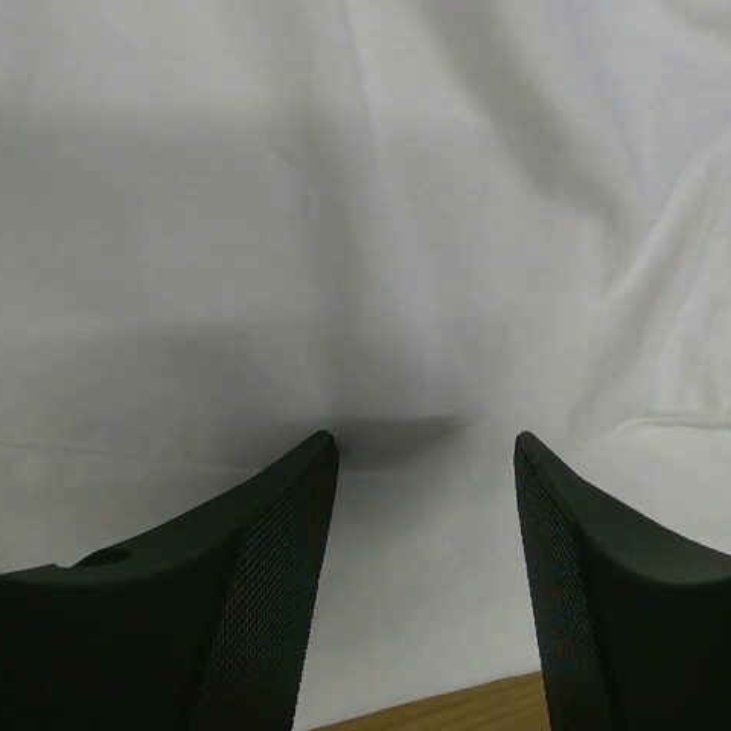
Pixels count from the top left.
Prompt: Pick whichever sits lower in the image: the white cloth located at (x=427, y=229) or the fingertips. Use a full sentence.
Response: In the image, the fingertips appear lower than the white cloth located at (x=427, y=229).

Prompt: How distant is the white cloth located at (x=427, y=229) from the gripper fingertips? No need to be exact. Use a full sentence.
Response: The white cloth located at (x=427, y=229) sits 5 cm from the gripper's fingertips.

